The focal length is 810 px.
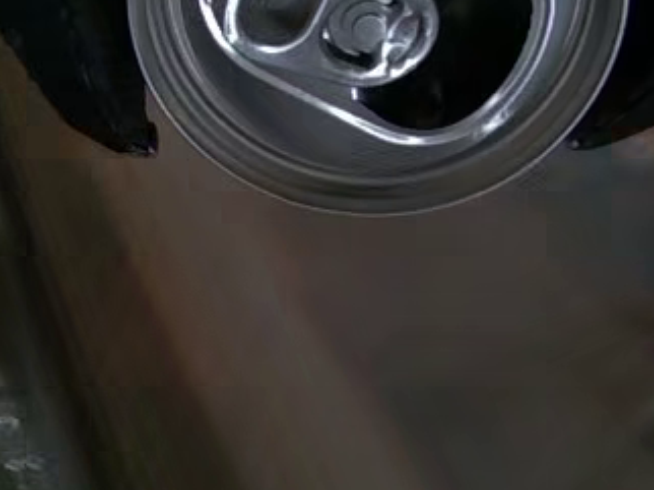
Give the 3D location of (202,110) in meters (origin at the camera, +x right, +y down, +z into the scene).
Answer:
(-0.014, -0.015, 0.091)

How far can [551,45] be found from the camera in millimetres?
88

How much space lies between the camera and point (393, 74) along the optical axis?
8.7cm

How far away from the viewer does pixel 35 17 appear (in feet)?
0.239

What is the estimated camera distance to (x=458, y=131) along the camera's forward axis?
0.094 meters

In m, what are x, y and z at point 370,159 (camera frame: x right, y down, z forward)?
(0.005, -0.010, 0.095)

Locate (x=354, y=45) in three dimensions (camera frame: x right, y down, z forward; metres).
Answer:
(0.003, -0.022, 0.087)

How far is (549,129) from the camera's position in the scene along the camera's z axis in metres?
0.094

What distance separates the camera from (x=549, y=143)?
96mm

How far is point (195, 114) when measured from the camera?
0.091 m

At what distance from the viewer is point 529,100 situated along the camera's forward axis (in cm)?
9.2

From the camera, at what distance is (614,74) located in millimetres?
96
